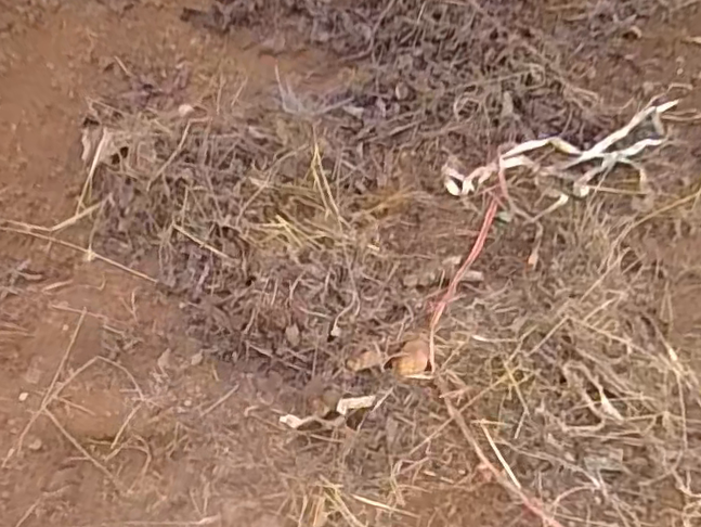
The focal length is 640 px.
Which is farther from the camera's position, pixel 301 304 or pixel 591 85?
pixel 591 85

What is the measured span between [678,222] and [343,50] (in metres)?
0.715

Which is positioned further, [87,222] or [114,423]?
[87,222]

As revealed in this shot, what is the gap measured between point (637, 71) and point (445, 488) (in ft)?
3.152

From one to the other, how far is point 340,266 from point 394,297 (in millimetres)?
99

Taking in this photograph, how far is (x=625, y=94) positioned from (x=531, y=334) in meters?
0.611

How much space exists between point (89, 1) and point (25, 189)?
456 mm

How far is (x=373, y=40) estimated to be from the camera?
4.227ft

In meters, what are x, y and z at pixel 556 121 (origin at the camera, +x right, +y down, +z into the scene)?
(0.393, -0.270, 1.214)

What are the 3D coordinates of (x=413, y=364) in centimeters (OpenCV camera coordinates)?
(9.2, 14.8, 93.9)

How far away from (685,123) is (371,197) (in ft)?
2.155

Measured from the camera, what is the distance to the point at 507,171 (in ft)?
3.846

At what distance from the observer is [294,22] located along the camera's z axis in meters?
1.304

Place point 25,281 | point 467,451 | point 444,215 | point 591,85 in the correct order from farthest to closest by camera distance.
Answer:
point 591,85 → point 444,215 → point 25,281 → point 467,451

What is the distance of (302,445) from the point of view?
2.936 ft

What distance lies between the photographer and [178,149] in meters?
1.051

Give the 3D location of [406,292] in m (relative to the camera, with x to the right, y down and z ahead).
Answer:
(0.090, 0.046, 1.022)

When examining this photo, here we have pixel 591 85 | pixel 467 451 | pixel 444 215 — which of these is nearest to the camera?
pixel 467 451

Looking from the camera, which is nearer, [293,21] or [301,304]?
[301,304]

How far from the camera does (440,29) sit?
4.189 ft

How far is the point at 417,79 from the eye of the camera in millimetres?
1185

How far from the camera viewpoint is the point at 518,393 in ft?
3.055

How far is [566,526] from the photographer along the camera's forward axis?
852 millimetres
